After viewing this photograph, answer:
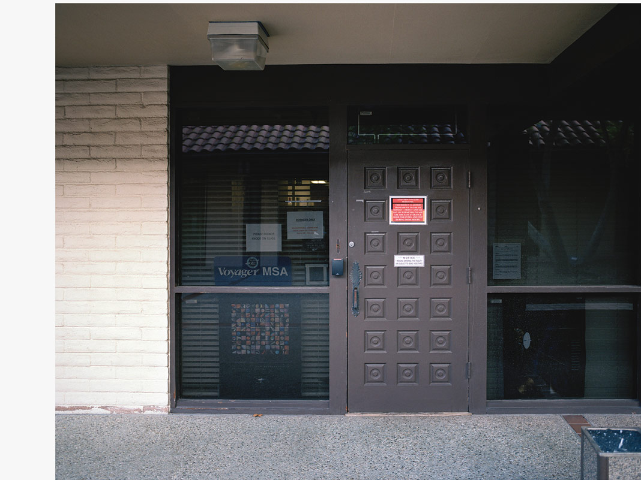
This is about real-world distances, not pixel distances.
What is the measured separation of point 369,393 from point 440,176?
5.95 feet

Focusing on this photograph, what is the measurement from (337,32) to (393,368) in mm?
2544

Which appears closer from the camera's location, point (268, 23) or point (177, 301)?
point (268, 23)

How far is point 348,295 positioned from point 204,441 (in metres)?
1.52

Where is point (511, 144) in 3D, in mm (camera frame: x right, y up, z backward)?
(1521, 768, -4089)

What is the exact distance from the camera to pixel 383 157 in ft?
13.1

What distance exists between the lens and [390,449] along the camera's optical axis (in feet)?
11.2

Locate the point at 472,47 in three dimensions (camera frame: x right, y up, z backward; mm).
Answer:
(1080, 1371, -3628)

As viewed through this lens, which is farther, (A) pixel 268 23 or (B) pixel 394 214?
(B) pixel 394 214

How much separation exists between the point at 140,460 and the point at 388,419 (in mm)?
1831

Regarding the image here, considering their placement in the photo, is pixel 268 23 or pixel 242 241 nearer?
pixel 268 23

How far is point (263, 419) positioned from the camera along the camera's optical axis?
3.91m

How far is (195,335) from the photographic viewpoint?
412 cm

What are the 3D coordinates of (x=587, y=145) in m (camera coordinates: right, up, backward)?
(2.13, 0.76, -4.12)

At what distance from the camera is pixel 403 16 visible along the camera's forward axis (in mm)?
3078

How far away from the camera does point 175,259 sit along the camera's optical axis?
4038mm

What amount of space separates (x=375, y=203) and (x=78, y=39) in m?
2.45

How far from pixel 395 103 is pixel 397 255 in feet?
3.95

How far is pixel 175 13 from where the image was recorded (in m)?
2.99

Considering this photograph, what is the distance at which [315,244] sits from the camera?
406 centimetres

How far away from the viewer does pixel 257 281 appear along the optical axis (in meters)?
4.08
